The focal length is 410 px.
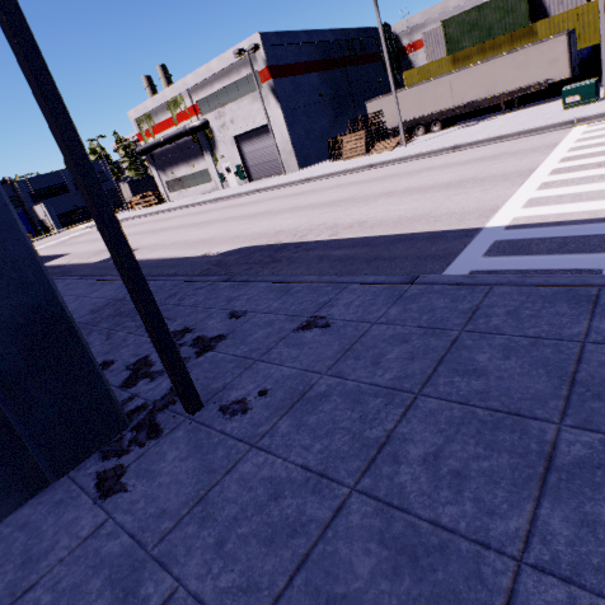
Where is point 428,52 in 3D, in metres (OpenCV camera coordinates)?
(11.70, -23.17, 36.32)

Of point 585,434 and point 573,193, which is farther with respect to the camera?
point 573,193

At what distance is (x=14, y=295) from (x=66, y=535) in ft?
7.99

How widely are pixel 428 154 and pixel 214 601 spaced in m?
21.9

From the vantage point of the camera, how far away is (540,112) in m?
21.9

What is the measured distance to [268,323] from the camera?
6966mm

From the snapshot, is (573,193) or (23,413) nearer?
(23,413)

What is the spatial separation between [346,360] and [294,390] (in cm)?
78

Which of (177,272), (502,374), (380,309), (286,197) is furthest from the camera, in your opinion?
(286,197)

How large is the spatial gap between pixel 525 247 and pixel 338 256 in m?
4.20

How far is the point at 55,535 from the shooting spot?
13.1 ft

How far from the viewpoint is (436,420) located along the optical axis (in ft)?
12.6

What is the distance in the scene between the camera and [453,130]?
2713cm

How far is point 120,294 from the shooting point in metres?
12.2

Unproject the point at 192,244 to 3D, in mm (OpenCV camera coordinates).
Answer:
(-4887, -2618, 17955)

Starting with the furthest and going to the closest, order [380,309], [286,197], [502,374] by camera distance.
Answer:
1. [286,197]
2. [380,309]
3. [502,374]

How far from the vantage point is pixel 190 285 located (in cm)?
1076

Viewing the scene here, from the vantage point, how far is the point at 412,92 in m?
32.3

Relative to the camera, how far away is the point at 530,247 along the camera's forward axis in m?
7.23

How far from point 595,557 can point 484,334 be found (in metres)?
2.60

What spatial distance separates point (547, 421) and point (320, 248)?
27.2ft

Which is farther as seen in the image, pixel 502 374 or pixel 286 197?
pixel 286 197

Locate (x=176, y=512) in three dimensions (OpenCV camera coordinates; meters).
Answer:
(-1.14, 1.88, 3.78)
